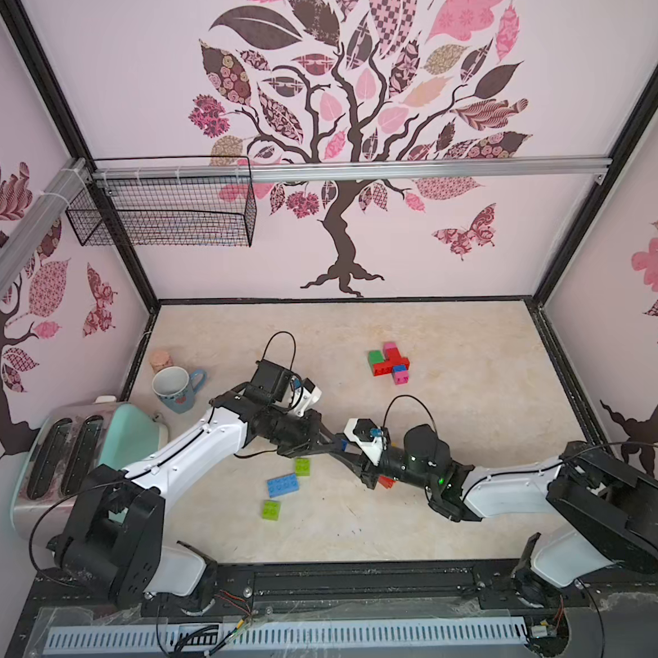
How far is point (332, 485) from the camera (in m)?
0.884
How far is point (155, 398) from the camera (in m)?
0.926
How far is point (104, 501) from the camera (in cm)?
47.0
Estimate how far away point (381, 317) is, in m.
1.203
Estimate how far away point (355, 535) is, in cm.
82.1
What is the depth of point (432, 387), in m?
1.046
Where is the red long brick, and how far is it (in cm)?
(379, 369), 106.1 cm
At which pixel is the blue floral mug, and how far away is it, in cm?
(174, 387), 97.9 cm
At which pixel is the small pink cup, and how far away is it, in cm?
(159, 360), 95.6 cm
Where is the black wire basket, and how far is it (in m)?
(150, 195), 0.940 m
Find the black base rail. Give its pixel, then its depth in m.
(345, 594), 0.762 m
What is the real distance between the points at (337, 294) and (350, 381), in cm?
31.6
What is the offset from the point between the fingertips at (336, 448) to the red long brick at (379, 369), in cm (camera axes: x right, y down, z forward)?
11.8, -13.6, 26.0
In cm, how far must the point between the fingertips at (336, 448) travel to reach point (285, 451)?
10.5
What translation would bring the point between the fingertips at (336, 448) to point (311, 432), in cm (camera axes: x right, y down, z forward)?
-4.4, -5.1, -8.3
